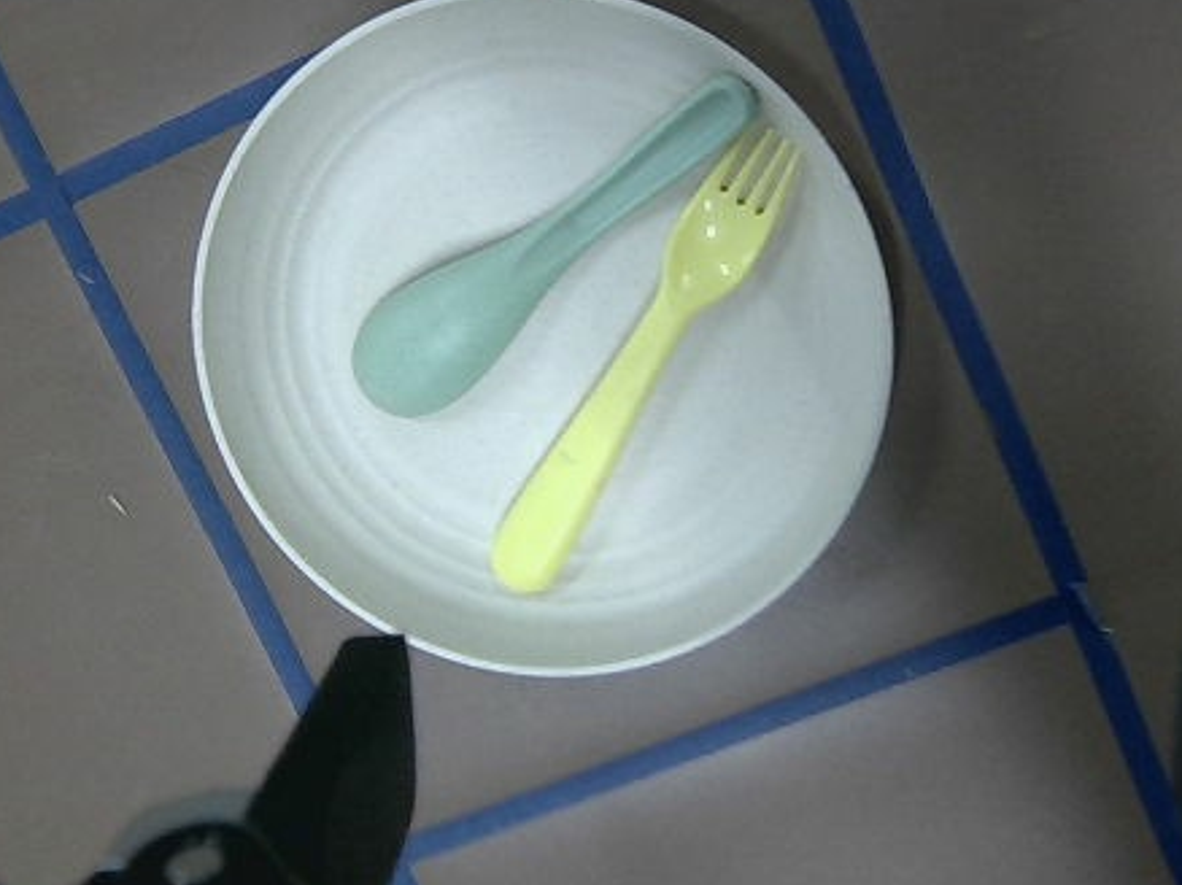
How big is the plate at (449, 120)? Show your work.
Actual span ≈ 20.2 cm
Edge pixels: (290, 78), (792, 580)
Apparent span = √((792 − 290)² + (580 − 78)²) = 710 px
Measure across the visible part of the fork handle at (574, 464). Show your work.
Actual span ≈ 10.0 cm
Edge pixels: (510, 586), (665, 295)
Apparent span = √((665 − 510)² + (586 − 295)²) = 330 px
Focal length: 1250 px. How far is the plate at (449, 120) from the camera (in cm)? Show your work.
Depth = focal length × actual span / apparent span = 1250 × 20.2 / 710 = 35.6 cm
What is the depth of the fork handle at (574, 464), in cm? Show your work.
Depth = focal length × actual span / apparent span = 1250 × 10.0 / 330 = 37.9 cm
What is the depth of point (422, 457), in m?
0.377
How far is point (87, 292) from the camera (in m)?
0.374
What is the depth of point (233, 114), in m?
0.363
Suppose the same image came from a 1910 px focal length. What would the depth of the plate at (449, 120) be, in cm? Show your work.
Depth = focal length × actual span / apparent span = 1910 × 20.2 / 710 = 54.3 cm
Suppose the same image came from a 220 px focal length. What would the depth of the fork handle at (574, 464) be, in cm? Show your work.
Depth = focal length × actual span / apparent span = 220 × 10.0 / 330 = 6.7 cm
